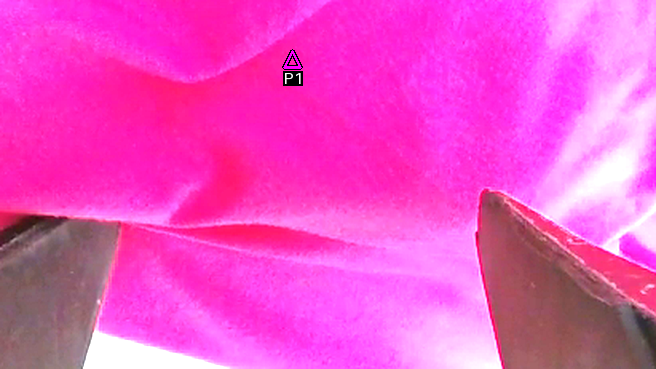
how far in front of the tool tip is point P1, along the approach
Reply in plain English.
Something like 2.0cm.
